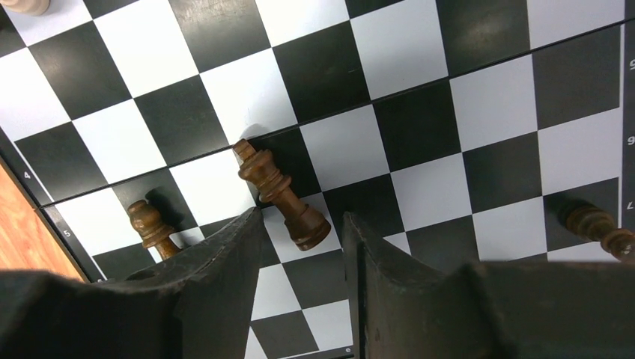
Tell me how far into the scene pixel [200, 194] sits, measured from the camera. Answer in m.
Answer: 0.150m
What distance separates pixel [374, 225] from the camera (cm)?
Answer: 15.3cm
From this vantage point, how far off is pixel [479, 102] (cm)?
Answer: 13.0cm
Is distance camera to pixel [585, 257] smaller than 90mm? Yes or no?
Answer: no
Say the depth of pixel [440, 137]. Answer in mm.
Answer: 136mm
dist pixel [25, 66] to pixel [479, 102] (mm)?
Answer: 187mm
